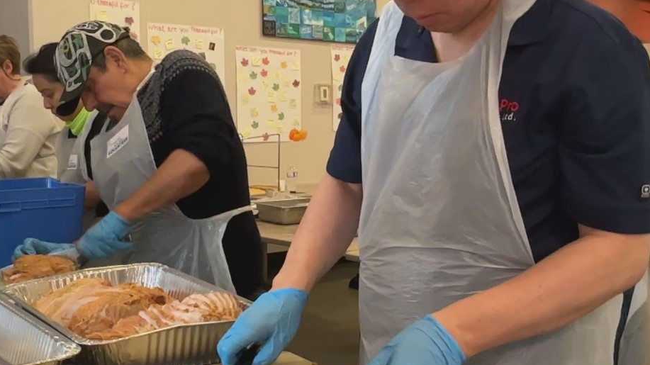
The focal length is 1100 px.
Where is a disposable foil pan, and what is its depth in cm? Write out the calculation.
Position in the image: (135, 346)
Opposite edges: (2, 290), (216, 343)
Size in the image = √((216 − 2)² + (343 − 290)²) = 220 px
Real size ≈ 34.3 cm
Depth = focal length × real size ÷ size in the image = 1100 × 34.3 ÷ 220 = 171.5 cm
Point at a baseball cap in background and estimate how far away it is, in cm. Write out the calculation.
Position in the image: (82, 57)
Opposite edges: (57, 113), (101, 23)
Size in the image = √((101 − 57)² + (113 − 23)²) = 100 px
Real size ≈ 22.8 cm
Depth = focal length × real size ÷ size in the image = 1100 × 22.8 ÷ 100 = 250.8 cm
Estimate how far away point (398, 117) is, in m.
1.739
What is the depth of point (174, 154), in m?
2.394
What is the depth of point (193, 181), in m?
2.412
